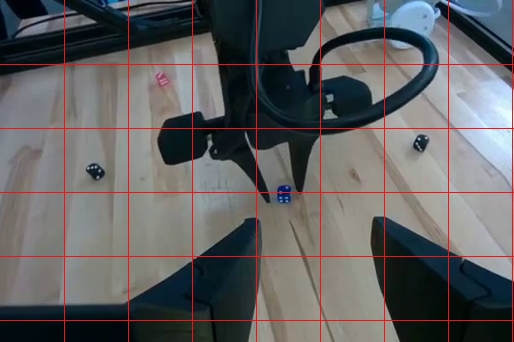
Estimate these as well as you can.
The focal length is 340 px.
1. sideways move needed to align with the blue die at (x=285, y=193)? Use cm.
1.8 left
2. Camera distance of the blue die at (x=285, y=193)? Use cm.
35.2
